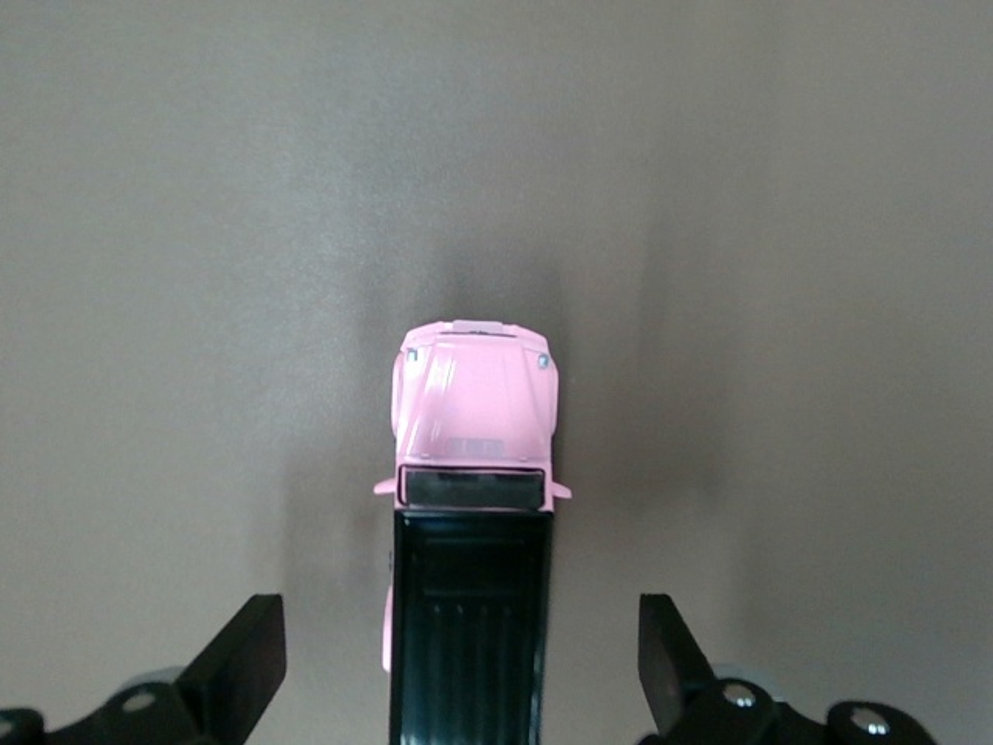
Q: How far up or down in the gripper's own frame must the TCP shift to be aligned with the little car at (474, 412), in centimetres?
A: up: 5.2 centimetres
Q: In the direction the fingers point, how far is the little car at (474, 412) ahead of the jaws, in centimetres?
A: about 0.9 centimetres
